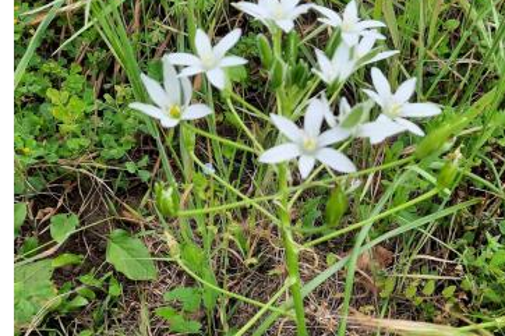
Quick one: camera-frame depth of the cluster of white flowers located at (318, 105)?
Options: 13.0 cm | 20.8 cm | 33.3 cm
33.3 cm
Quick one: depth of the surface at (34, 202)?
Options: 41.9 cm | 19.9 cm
41.9 cm
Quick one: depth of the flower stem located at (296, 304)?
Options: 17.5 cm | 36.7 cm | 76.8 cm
36.7 cm
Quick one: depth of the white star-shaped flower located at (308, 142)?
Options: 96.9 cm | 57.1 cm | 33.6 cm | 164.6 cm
33.6 cm
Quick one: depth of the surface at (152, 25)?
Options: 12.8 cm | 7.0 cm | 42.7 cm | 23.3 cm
42.7 cm
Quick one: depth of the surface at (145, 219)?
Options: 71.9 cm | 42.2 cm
42.2 cm
